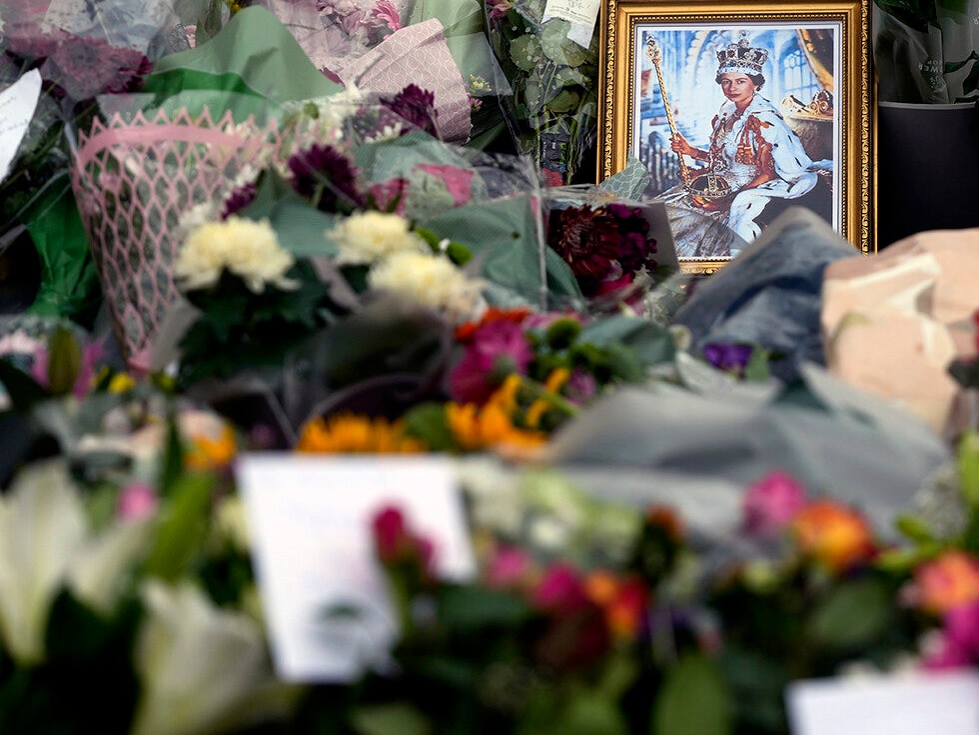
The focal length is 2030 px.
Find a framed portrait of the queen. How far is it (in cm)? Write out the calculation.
Pixel: (741, 110)
Edge pixels: (603, 49), (872, 171)
Apparent size = sqrt((872 - 603)^2 + (171 - 49)^2) = 295 px
Real size: about 29.6 cm
Depth = focal length * real size / apparent size = 2030 * 29.6 / 295 = 203.7 cm
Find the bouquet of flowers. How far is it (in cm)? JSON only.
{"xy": [552, 44], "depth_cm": 206.0}
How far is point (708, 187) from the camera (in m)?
2.01
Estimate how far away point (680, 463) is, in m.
1.27
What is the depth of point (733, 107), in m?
2.04
